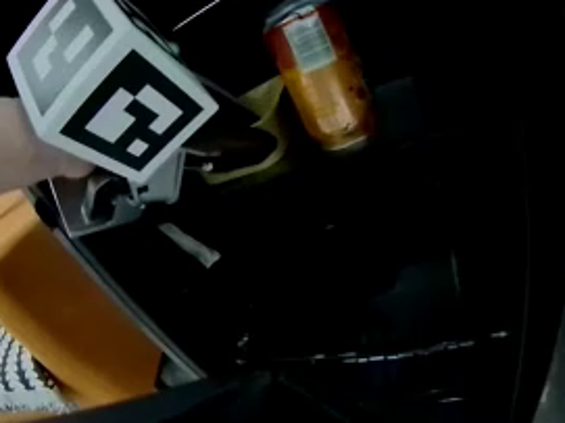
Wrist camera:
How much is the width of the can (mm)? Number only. 57
